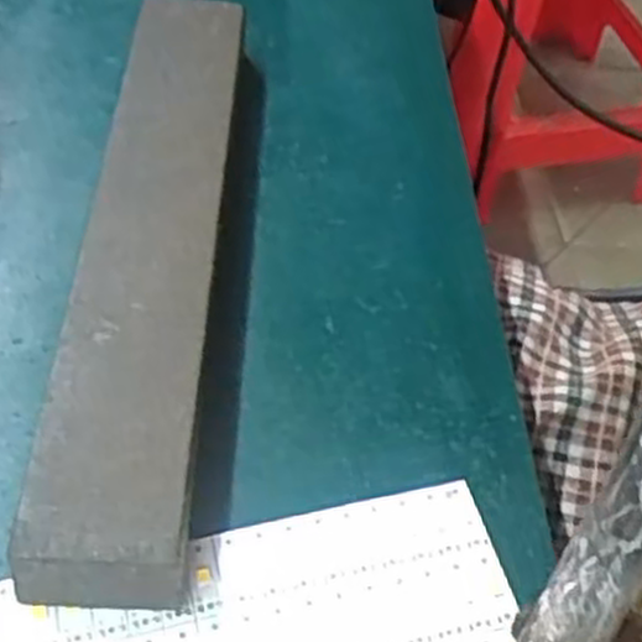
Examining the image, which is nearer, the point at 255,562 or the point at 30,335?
the point at 255,562

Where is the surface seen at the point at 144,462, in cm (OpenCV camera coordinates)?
(-3.6, 2.9, 20.4)

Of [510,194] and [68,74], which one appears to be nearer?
[68,74]

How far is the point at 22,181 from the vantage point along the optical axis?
0.279 meters

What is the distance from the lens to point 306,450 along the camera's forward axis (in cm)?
23.1

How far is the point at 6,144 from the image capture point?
288mm

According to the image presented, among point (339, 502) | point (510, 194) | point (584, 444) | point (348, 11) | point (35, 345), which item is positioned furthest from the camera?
point (510, 194)

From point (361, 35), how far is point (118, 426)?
0.185m

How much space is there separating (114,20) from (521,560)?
0.222m

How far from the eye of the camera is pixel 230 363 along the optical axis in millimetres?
244

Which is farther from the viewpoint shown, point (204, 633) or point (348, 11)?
point (348, 11)

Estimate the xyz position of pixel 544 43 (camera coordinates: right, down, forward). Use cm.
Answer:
(33.7, -41.7, 146.2)

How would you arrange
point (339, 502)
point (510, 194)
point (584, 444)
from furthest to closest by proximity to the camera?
point (510, 194) → point (584, 444) → point (339, 502)

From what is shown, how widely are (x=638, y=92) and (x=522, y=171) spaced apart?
1.499ft

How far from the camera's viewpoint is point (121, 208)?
0.249 metres

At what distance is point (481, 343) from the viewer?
25.6cm

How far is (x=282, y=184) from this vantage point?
28.7cm

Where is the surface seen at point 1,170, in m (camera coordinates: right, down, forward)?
(-0.089, -0.042, 0.281)

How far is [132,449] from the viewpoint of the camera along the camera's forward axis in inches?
8.09

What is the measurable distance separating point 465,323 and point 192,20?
128 millimetres

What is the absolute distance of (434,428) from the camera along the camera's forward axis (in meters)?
0.237

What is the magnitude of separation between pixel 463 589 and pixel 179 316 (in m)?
0.087

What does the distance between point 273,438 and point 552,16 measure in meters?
1.307
